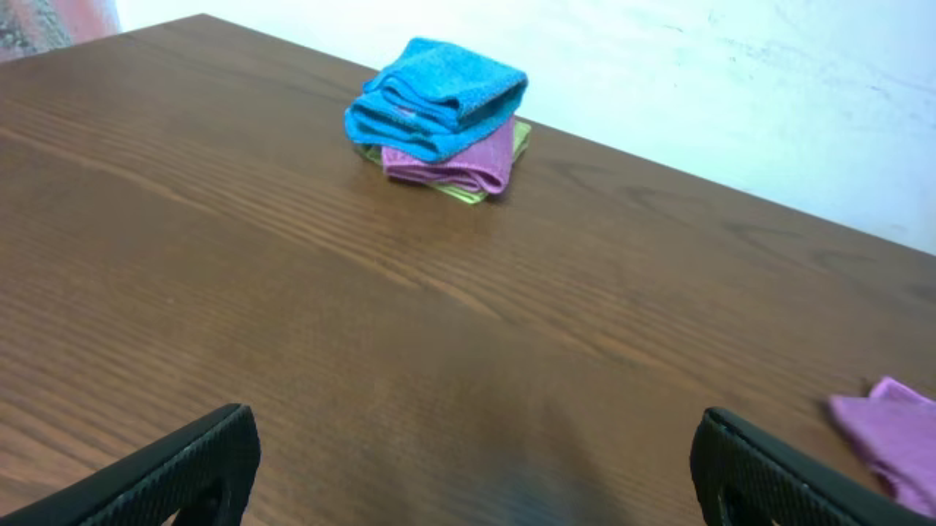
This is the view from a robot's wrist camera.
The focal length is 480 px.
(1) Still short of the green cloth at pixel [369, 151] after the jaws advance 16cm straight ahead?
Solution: Yes
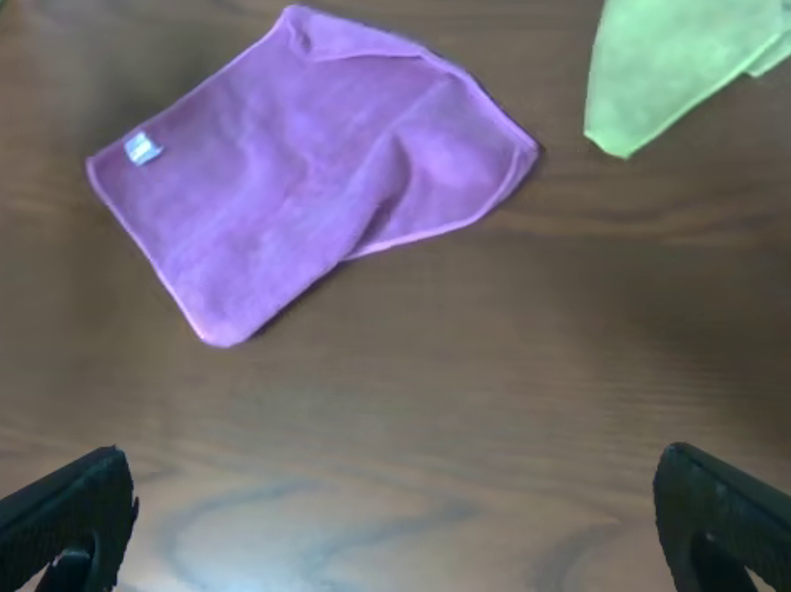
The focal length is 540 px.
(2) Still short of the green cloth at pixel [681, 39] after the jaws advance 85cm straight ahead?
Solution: No
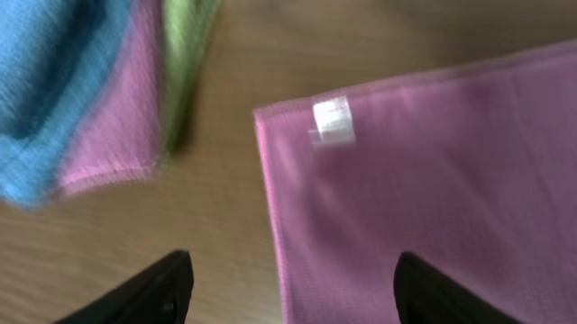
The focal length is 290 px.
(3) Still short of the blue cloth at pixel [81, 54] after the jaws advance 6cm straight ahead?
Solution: Yes
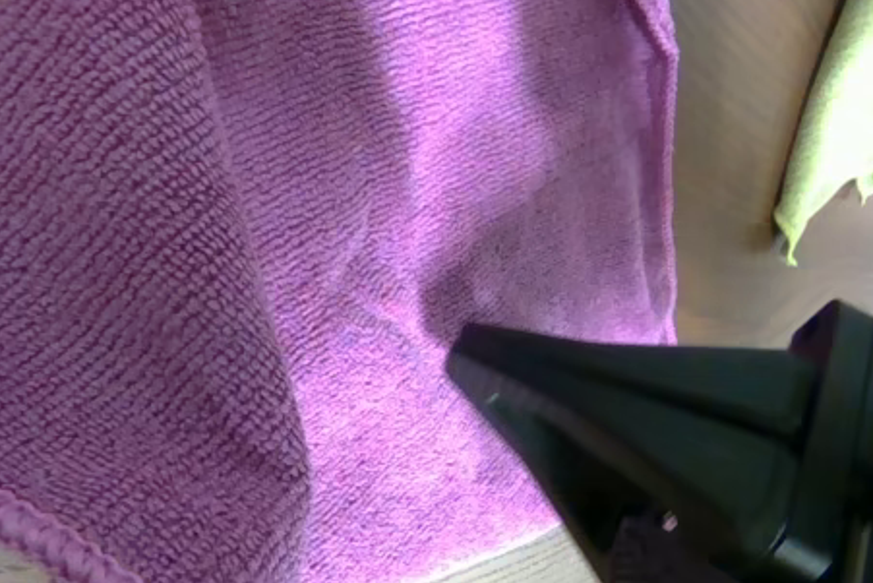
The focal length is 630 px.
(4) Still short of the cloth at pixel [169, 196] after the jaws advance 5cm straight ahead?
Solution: No
